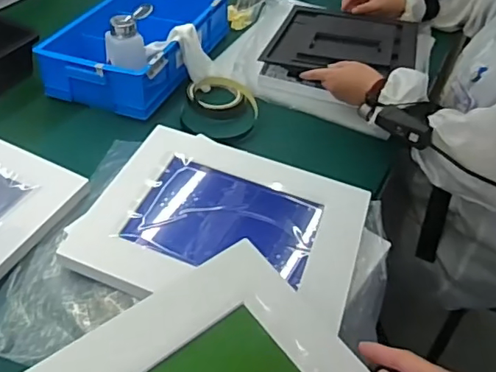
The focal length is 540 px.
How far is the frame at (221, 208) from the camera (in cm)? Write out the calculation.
Opposite edges: (70, 225), (346, 299)
Real span ≈ 33.5 cm
Span in pixels = √((346 - 70)² + (299 - 225)²) = 286 px
Distance from the camera = focal length · real span / span in pixels = 540 · 33.5 / 286 = 63.3 cm
